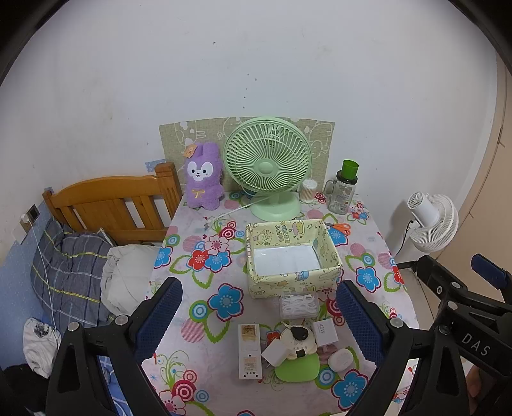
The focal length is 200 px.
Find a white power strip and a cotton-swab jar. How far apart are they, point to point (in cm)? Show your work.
White power strip: pixel (250, 350), depth ≈ 32.8 cm
Cotton-swab jar: pixel (309, 190), depth ≈ 65.9 cm
Difference across the image ≈ 41.0 cm
Depth difference = 65.9 − 32.8 = 33.1 cm
Distance = √(difference across the image² + depth difference²) = √(41.0² + 33.1²) = 52.7 cm
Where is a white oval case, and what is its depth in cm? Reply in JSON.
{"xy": [341, 358], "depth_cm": 30.3}
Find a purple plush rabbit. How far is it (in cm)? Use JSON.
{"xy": [204, 176], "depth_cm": 60.0}
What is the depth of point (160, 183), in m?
0.660
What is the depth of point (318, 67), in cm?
43.5
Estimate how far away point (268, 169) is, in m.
0.448
